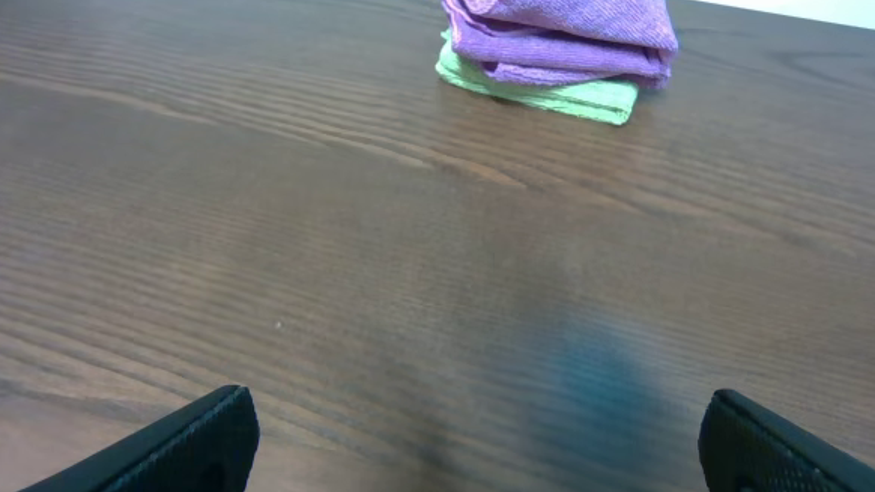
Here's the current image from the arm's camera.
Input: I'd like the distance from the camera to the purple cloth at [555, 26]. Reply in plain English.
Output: 30.7 centimetres, roughly.
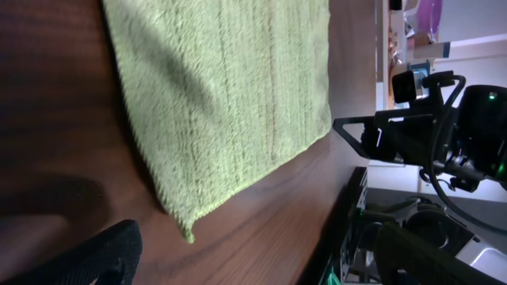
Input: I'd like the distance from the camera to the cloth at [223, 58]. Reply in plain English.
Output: 15.5 centimetres, roughly.
